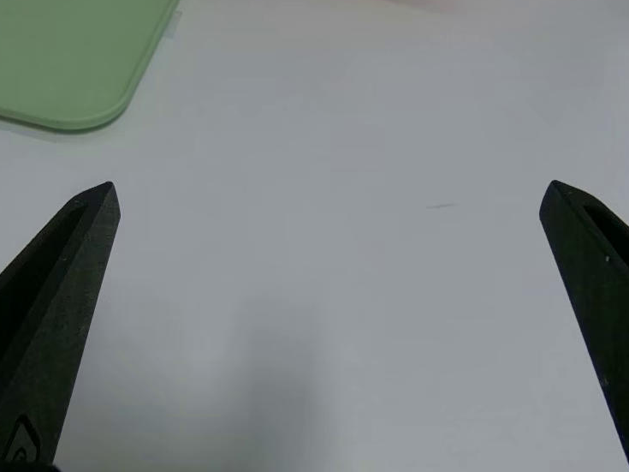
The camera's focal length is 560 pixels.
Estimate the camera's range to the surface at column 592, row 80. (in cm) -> 45.6 cm
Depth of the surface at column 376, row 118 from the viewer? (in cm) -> 37.0 cm
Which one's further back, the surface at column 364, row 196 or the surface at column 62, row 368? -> the surface at column 364, row 196
